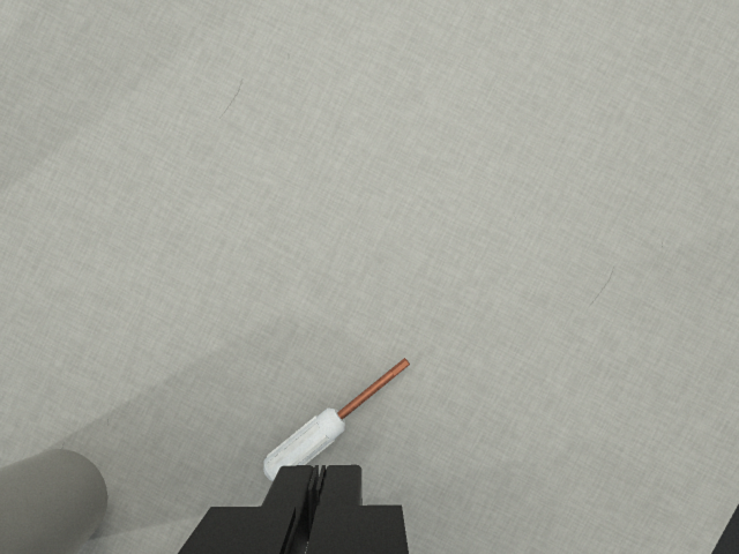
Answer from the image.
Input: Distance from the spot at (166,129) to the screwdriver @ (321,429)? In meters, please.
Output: Roughly 0.179 m in a straight line.
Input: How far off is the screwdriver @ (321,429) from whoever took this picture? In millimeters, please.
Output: Around 233 mm.
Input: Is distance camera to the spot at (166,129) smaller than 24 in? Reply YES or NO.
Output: YES
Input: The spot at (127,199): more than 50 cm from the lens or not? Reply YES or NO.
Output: NO
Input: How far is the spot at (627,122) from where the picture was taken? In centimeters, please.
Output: Looks like 24.0 cm.
